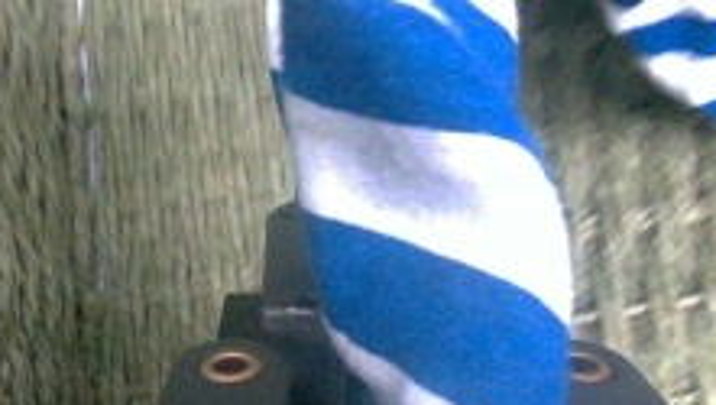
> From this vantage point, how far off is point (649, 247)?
Approximately 181 mm.
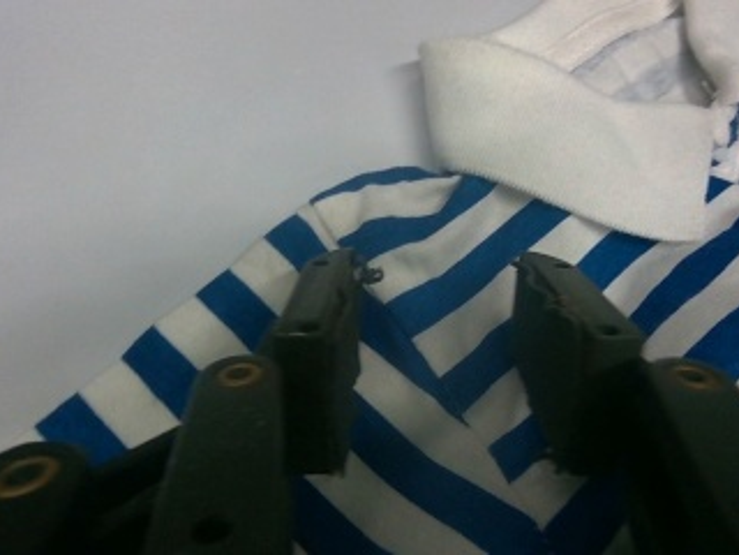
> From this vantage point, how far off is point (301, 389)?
Approximately 72 mm.
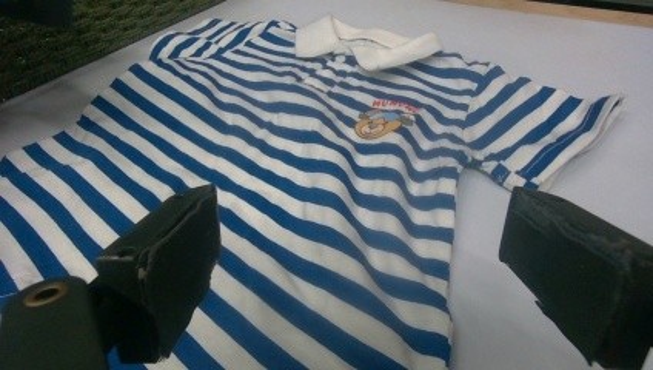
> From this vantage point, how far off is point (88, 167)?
Approximately 211 mm.
